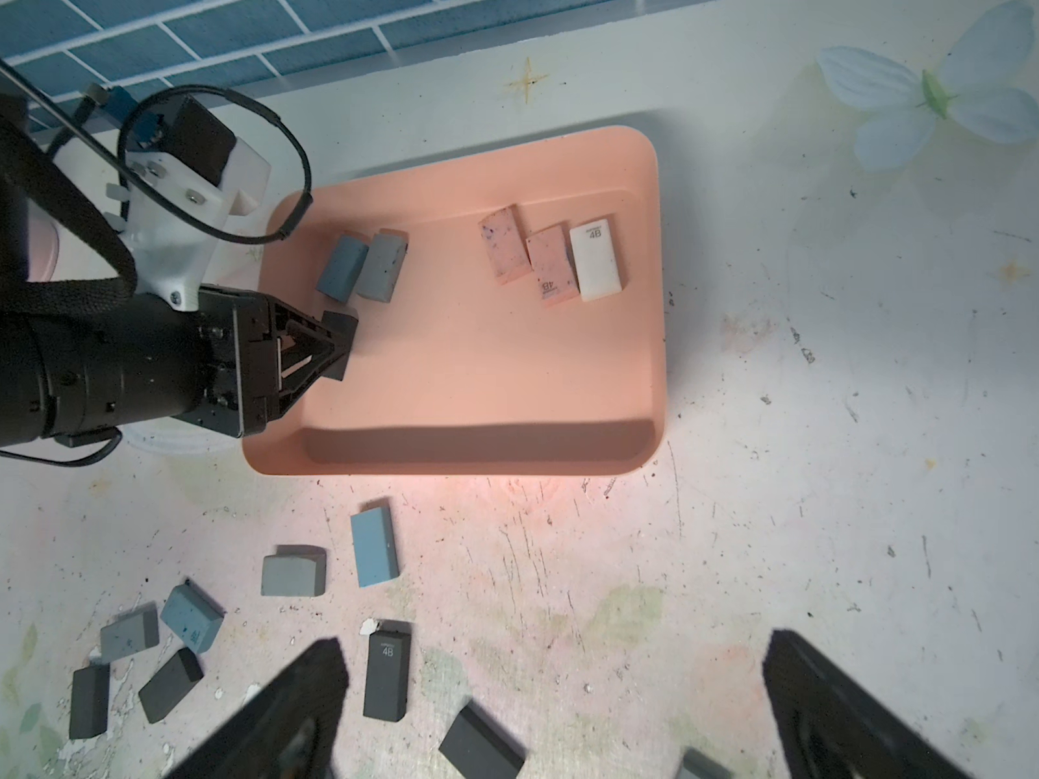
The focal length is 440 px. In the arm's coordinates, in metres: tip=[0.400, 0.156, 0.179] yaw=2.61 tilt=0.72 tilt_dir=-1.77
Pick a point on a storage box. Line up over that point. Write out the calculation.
Storage box: at (656, 325)
Where the gripper would land: (625, 560)
Error right in the image ≈ 0.025 m
Error up in the image ≈ 0.126 m
Image right, in the arm's axes = (cos(yaw), sin(yaw)) = (cos(2.61), sin(2.61)) = (-0.862, 0.507)
Image up, in the arm's axes = (-sin(yaw), cos(yaw)) = (-0.507, -0.862)
Move = error right × image right + error up × image up = 0.025 × (-0.862, 0.507) + 0.126 × (-0.507, -0.862) = (-0.085, -0.096) m
Goal = tip + move = (0.400, 0.156) + (-0.085, -0.096) = (0.315, 0.060) m
Length of the move = √((-0.085)² + (-0.096)²) = 0.128 m
Already lined up (within 0.02 m)? 0.128 ≥ 0.02, so no
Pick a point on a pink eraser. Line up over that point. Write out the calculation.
Pink eraser: at (552, 265)
Where the gripper would land: (625, 560)
Error right in the image ≈ -0.040 m
Error up in the image ≈ 0.173 m
Image right, in the arm's axes = (cos(yaw), sin(yaw)) = (cos(2.61), sin(2.61)) = (-0.862, 0.507)
Image up, in the arm's axes = (-sin(yaw), cos(yaw)) = (-0.507, -0.862)
Move = error right × image right + error up × image up = -0.040 × (-0.862, 0.507) + 0.173 × (-0.507, -0.862) = (-0.053, -0.169) m
Goal = tip + move = (0.400, 0.156) + (-0.053, -0.169) = (0.347, -0.013) m
Length of the move = √((-0.053)² + (-0.169)²) = 0.177 m
Already lined up (within 0.02 m)? 0.177 ≥ 0.02, so no
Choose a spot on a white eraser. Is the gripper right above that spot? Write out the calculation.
White eraser: at (597, 259)
Where the gripper would land: (625, 560)
Error right in the image ≈ -0.009 m
Error up in the image ≈ 0.172 m
Image right, in the arm's axes = (cos(yaw), sin(yaw)) = (cos(2.61), sin(2.61)) = (-0.862, 0.507)
Image up, in the arm's axes = (-sin(yaw), cos(yaw)) = (-0.507, -0.862)
Move = error right × image right + error up × image up = -0.009 × (-0.862, 0.507) + 0.172 × (-0.507, -0.862) = (-0.079, -0.153) m
Goal = tip + move = (0.400, 0.156) + (-0.079, -0.153) = (0.321, 0.003) m
Length of the move = √((-0.079)² + (-0.153)²) = 0.172 m
Lined up (within 0.02 m)? 0.172 ≥ 0.02, so no
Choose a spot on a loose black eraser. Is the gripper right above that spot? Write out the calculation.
Loose black eraser: at (385, 676)
Where the gripper would land: (625, 560)
Error right in the image ≈ -0.149 m
Error up in the image ≈ -0.069 m
Image right, in the arm's axes = (cos(yaw), sin(yaw)) = (cos(2.61), sin(2.61)) = (-0.862, 0.507)
Image up, in the arm's axes = (-sin(yaw), cos(yaw)) = (-0.507, -0.862)
Move = error right × image right + error up × image up = -0.149 × (-0.862, 0.507) + (-0.069) × (-0.507, -0.862) = (0.163, -0.016) m
Goal = tip + move = (0.400, 0.156) + (0.163, -0.016) = (0.563, 0.140) m
Length of the move = √(0.163² + (-0.016)²) = 0.164 m
Lined up (within 0.02 m)? 0.164 ≥ 0.02, so no
